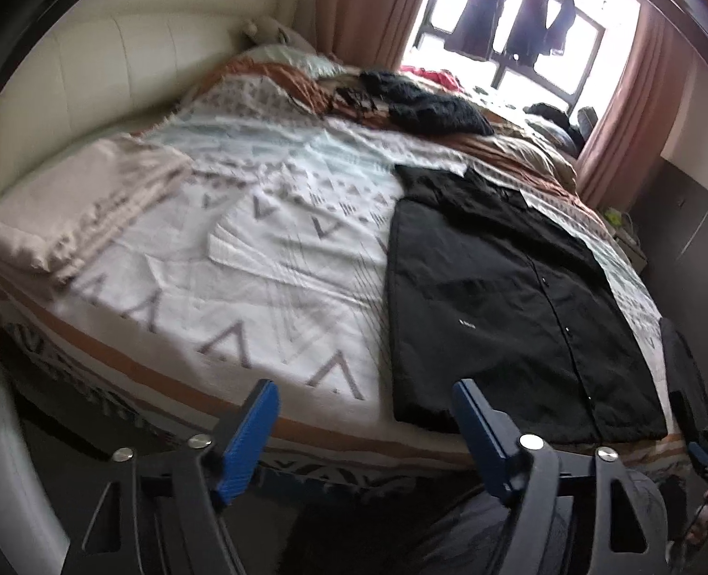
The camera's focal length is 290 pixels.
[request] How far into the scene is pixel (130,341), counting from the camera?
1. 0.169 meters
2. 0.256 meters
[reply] 1. 0.169 meters
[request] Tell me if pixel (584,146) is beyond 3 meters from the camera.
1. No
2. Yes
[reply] 1. No
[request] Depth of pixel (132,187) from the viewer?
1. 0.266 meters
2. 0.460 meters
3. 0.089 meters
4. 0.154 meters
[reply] 1. 0.266 meters
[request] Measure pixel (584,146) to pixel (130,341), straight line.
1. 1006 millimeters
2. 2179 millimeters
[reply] 2. 2179 millimeters
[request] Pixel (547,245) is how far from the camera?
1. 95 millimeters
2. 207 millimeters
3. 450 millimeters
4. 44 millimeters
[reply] 3. 450 millimeters
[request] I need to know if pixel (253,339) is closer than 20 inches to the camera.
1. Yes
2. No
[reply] 1. Yes
